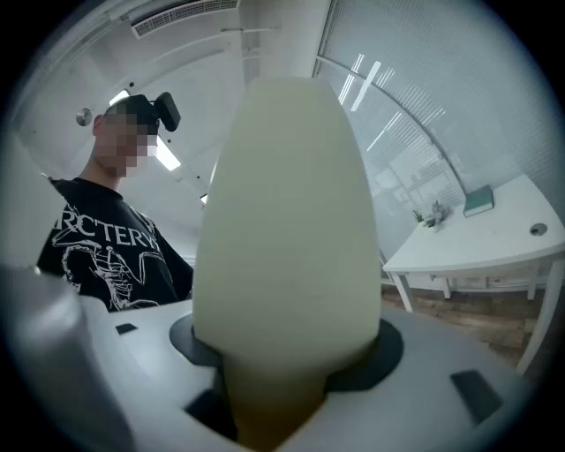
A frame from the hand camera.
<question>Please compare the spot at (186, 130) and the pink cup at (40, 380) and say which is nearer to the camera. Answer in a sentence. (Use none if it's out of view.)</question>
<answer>none</answer>
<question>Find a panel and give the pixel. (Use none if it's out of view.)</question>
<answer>(287, 239)</answer>
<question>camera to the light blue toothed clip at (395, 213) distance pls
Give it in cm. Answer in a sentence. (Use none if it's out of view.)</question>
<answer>none</answer>
